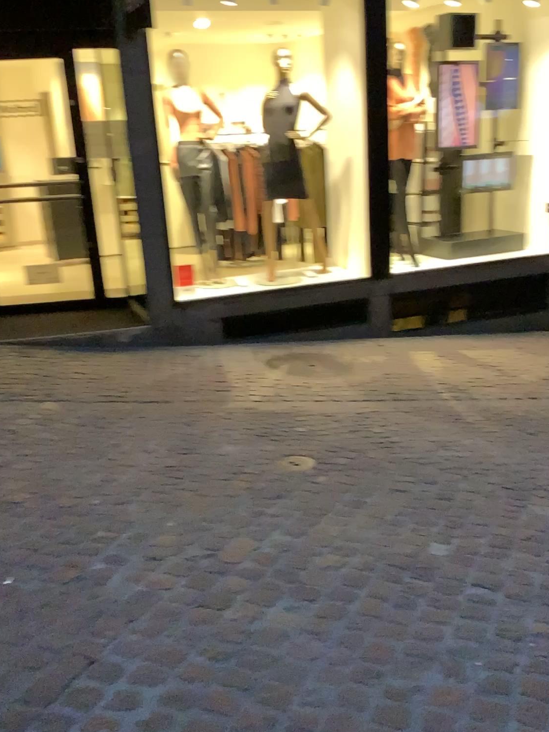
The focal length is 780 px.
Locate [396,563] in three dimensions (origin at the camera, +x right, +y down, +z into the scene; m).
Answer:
(0.43, 0.69, 2.71)

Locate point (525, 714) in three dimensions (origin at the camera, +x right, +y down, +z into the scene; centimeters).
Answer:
(62, 86, 192)

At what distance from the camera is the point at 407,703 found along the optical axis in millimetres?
1960

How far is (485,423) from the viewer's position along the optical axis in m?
4.52

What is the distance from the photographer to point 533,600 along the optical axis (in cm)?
246

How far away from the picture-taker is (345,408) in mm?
4730

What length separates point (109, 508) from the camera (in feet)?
10.3

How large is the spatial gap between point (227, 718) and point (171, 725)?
0.44 feet

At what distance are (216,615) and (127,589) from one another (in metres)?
0.33

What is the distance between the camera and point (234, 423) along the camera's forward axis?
4377 millimetres

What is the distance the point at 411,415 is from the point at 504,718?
110 inches

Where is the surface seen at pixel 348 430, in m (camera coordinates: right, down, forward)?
(0.41, 0.36, 4.28)

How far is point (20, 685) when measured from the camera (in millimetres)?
2037

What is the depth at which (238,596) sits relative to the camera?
8.12ft

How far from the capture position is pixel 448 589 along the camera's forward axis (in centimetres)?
253

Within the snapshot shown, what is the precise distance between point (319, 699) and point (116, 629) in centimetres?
65
